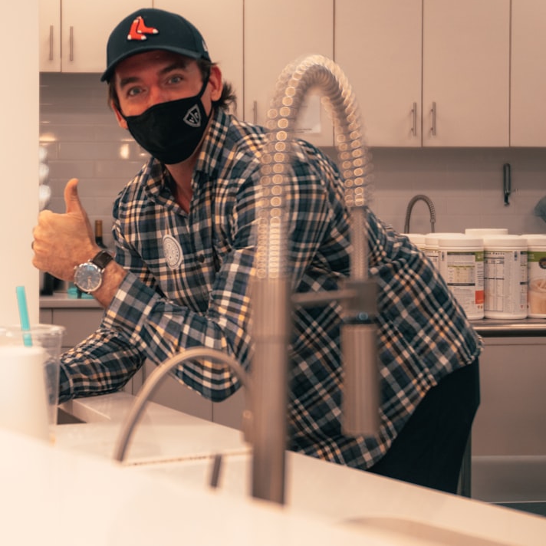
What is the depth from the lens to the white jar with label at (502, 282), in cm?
309.6
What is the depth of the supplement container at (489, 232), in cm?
320.9
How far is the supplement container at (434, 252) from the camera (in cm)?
312.7
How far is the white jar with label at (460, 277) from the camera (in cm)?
304.9
